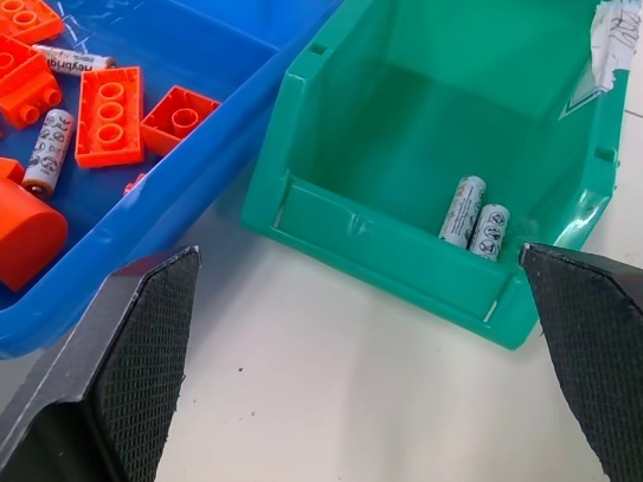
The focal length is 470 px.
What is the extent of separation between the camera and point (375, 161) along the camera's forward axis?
0.258m

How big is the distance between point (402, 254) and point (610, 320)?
12.3 cm

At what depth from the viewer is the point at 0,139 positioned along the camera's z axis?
0.745 ft

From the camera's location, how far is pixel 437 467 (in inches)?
7.36

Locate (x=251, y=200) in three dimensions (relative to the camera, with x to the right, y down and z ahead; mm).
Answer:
(-31, -18, 204)

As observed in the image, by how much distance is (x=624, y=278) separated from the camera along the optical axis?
0.076 metres

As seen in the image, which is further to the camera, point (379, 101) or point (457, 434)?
point (379, 101)

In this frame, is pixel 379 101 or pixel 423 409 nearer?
pixel 423 409

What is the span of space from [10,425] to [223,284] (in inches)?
6.23

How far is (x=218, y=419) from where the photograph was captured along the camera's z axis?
184mm

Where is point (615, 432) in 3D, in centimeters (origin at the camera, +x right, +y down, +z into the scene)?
(4.5, 2.9, 7.4)

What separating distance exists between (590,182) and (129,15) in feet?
0.890

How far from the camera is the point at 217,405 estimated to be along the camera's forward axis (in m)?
0.187

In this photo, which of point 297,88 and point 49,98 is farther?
point 49,98

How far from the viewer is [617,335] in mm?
75

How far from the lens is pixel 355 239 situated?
7.91 inches

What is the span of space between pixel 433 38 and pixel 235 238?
0.169m

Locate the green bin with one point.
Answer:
(393, 115)
